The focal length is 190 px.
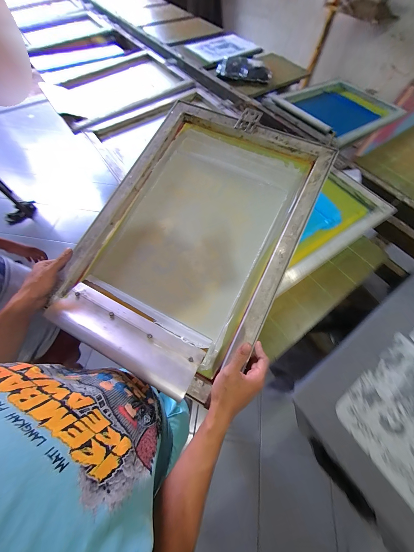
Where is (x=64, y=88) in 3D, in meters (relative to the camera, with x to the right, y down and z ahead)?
(-0.841, -1.105, 1.133)

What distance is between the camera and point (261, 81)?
1.193 m

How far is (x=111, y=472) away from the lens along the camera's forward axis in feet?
0.670

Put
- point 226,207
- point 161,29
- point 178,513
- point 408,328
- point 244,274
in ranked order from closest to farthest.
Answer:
point 178,513, point 244,274, point 226,207, point 408,328, point 161,29

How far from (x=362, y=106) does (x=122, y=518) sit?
6.183ft

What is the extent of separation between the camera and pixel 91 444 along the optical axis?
0.211 meters

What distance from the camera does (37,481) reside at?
0.154m

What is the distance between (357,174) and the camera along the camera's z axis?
0.803 meters

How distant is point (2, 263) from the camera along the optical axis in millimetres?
519

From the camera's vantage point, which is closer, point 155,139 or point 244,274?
point 244,274

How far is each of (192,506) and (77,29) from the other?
2787 mm

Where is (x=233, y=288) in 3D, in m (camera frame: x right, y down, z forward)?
(0.062, 0.029, 0.443)

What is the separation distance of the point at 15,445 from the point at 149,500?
17.0 centimetres

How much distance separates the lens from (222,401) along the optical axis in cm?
31.3

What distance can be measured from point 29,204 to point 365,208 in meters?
2.536

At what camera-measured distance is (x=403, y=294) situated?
0.615 meters

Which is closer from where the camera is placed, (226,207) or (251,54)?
(226,207)

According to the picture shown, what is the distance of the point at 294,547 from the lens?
100.2 cm

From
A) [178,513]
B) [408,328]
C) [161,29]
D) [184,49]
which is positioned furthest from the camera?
[161,29]

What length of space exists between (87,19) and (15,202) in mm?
1532

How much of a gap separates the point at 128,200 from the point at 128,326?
0.323 meters

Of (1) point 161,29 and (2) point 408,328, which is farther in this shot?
(1) point 161,29

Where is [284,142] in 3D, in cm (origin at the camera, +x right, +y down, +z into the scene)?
(20.4, -35.1, 50.3)
